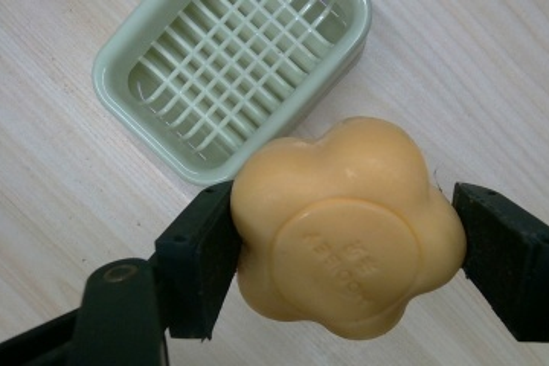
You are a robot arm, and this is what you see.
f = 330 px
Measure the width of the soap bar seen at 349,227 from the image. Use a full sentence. The width across the soap bar seen at 349,227 works out to 5.7 centimeters.
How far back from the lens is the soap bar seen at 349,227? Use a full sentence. Looking through the camera, the soap bar seen at 349,227 is about 7.3 centimeters away.
